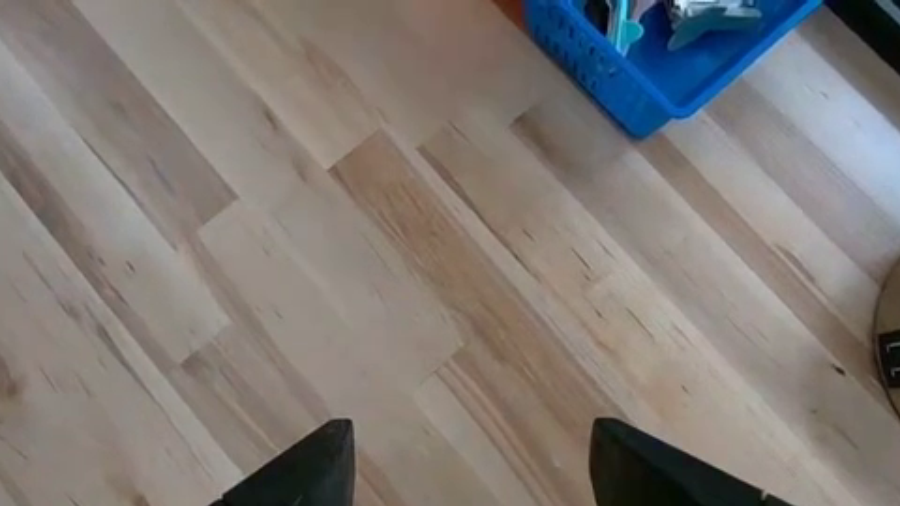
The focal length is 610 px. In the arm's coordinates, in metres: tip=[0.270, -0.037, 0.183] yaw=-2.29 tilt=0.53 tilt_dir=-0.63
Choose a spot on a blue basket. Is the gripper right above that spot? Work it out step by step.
Blue basket: at (647, 102)
Spot straight below the gripper: (465, 439)
Offset right in the picture ≈ 0.085 m
Offset up in the picture ≈ 0.155 m
Picture right, in the arm's axes = (cos(yaw), sin(yaw)) = (cos(-2.29), sin(-2.29)) = (-0.659, -0.752)
Picture up, in the arm's axes = (-sin(yaw), cos(yaw)) = (0.752, -0.659)
Move = offset right × picture right + offset up × picture up = 0.085 × (-0.659, -0.752) + 0.155 × (0.752, -0.659) = (0.061, -0.166) m
New position = tip + move = (0.270, -0.037) + (0.061, -0.166) = (0.331, -0.203) m
Distance to move = √(0.061² + (-0.166)²) = 0.177 m
Lined up (within 0.02 m)? 0.177 ≥ 0.02, so no
